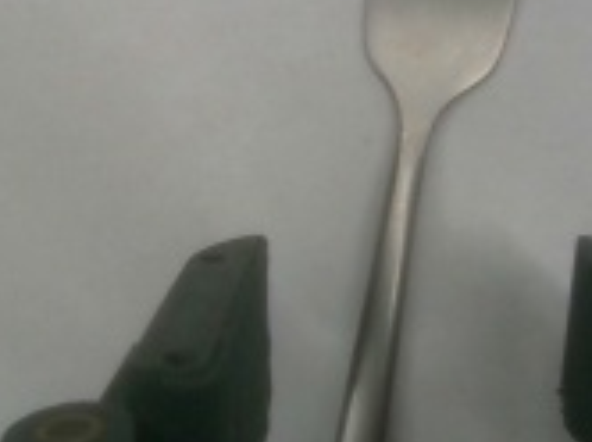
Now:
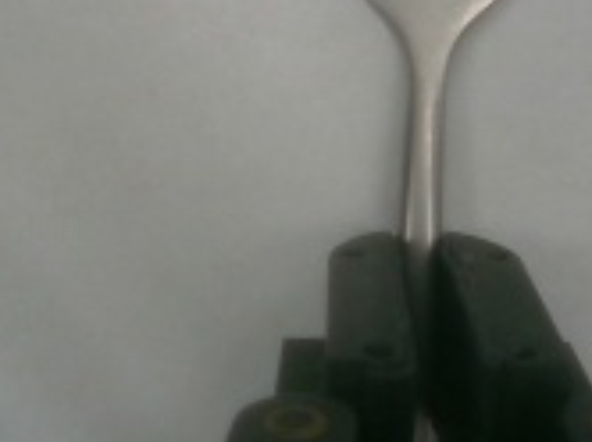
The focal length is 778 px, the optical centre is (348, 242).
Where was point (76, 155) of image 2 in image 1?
[91, 239]
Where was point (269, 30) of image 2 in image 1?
[246, 117]
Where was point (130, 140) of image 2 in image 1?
[136, 222]
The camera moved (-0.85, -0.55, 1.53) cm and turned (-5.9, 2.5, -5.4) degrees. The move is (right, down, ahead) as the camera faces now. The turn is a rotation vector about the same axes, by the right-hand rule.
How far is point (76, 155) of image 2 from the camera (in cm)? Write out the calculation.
Match in image 1: (91, 239)
Lens distortion: small
Corrected for the turn = (91, 239) rotated by (5.9, -2.5, 5.4) degrees = (56, 132)
Disparity in y = 132 - 155 = -23 px
Pixels from centre = 132 - 242 = -110 px
Depth = (focal length × move down - pixels from centre × move ahead) / disparity = (778 × (-0.55) - (-110) × 1.53) / (-23) = (-427.9 - (-168.3)) / (-23) = -259.6 / (-23) = 11.3 cm
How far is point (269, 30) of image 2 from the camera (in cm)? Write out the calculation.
Match in image 1: (246, 117)
Lens distortion: small
Corrected for the turn = (246, 117) rotated by (5.9, -2.5, 5.4) degrees = (225, 21)
Disparity in x = 225 - 269 = -44 px
Pixels from centre = 225 - 348 = -123 px
Depth = (focal length × move right - pixels from centre × move ahead) / disparity = (778 × (-0.85) - (-123) × 1.53) / (-44) = (-661.3 - (-188.19)) / (-44) = -473.11 / (-44) = 10.8 cm
